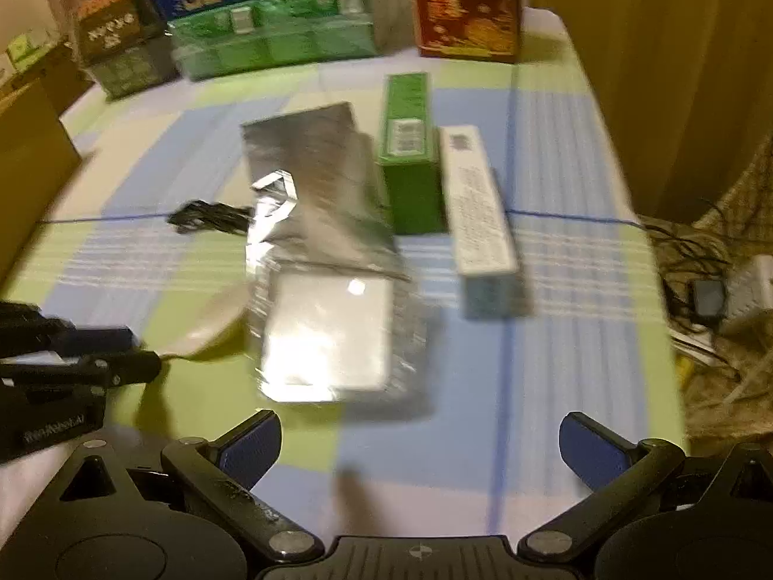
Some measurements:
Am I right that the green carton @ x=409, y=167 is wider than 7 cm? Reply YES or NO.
NO.
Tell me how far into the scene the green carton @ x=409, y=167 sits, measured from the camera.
About 22.9 cm.
